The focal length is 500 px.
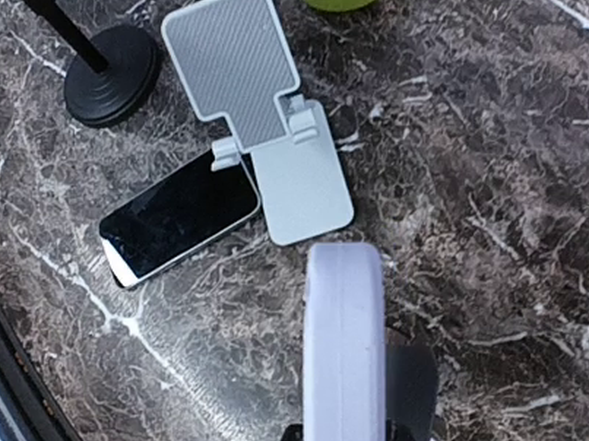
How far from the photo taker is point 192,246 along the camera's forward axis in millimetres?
394

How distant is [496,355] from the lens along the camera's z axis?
324 mm

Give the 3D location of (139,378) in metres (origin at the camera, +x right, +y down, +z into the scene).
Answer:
(-0.129, 0.131, 0.389)

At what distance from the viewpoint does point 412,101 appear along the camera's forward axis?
0.385 m

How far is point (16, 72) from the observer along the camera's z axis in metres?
0.521

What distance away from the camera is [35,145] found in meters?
0.481

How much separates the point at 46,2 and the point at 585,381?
50.6 centimetres

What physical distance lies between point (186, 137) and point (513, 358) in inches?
12.62

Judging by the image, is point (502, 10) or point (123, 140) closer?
point (502, 10)

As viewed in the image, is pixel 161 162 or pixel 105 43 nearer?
pixel 161 162

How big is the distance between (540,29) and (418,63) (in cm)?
11.3

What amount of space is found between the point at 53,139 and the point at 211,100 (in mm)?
276

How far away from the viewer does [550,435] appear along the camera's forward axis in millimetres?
299

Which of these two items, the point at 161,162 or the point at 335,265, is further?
the point at 161,162

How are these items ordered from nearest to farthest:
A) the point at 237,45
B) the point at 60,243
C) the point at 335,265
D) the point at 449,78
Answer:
the point at 335,265 < the point at 237,45 < the point at 449,78 < the point at 60,243

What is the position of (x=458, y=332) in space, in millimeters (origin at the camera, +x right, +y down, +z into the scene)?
(114, 80, 335)

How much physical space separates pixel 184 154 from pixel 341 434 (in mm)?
384

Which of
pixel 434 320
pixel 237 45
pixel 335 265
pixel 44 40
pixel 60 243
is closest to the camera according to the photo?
pixel 335 265

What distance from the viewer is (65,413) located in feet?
1.312

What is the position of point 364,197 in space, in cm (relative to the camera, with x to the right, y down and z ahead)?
(5.3, -1.7, 37.7)

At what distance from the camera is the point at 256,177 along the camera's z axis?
0.400 meters

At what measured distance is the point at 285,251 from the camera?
382 mm

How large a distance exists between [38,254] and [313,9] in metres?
0.349
